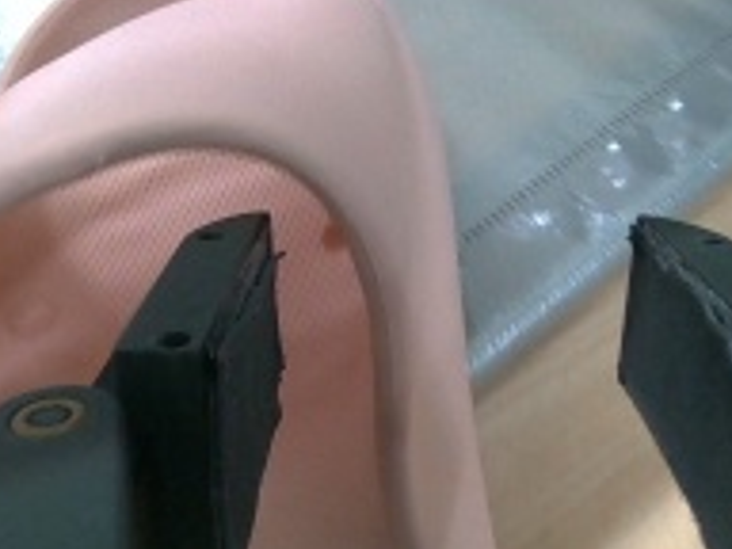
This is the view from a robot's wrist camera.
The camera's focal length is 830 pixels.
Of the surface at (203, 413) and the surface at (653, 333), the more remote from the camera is the surface at (653, 333).
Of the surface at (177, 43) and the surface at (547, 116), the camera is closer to the surface at (177, 43).
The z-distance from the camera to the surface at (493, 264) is 186 mm.
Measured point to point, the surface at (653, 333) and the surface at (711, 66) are 137 mm apart.
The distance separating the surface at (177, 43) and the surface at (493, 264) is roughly 95 mm.
